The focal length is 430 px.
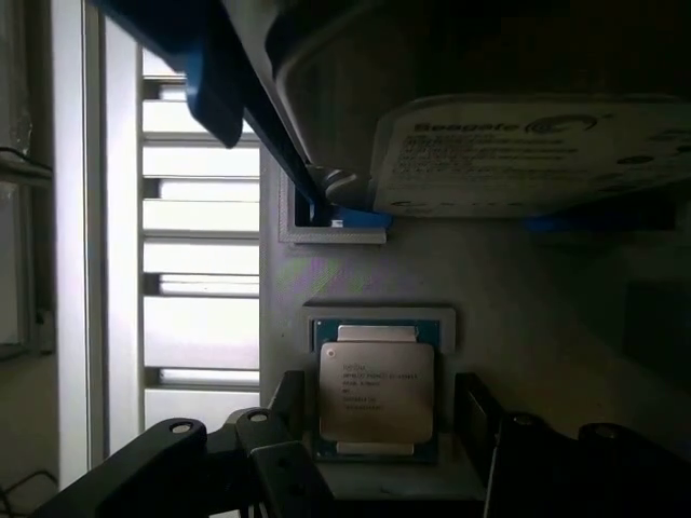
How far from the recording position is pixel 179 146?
6.87 inches

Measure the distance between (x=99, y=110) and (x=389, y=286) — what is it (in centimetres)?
14.0

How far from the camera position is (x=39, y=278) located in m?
0.987

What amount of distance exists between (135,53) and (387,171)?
0.149 meters

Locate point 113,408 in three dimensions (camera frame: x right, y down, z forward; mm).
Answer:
(-99, 62, 181)

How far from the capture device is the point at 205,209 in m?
0.176

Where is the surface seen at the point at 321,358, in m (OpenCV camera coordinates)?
(-0.009, 0.035, 0.155)

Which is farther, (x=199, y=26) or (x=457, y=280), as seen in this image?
(x=457, y=280)

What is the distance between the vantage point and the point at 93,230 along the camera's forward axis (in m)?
0.177

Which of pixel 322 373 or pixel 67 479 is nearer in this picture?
pixel 322 373

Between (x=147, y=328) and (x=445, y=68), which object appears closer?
(x=445, y=68)

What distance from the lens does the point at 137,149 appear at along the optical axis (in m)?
0.174

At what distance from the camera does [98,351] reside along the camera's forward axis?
18.0cm

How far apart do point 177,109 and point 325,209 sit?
0.081 m

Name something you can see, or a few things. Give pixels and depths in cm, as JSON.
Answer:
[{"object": "grey holder", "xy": [380, 312], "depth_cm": 15.8}, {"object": "silver hard drive", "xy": [530, 151], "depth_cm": 6.4}, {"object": "cpu", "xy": [377, 387], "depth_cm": 15.4}]

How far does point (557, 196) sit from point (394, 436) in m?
0.100

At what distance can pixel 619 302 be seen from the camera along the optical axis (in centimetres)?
16.3

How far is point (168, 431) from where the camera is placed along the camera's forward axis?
0.311 ft
